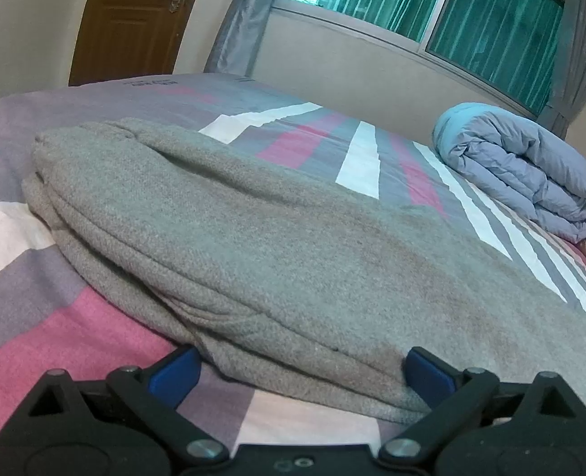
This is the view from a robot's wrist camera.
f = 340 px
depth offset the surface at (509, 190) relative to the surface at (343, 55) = -0.62 m
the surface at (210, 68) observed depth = 1.30 m
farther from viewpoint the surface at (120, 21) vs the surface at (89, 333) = the surface at (120, 21)
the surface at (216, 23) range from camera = 1.30 m
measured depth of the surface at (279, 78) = 1.45 m
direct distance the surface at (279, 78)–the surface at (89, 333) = 1.55 m
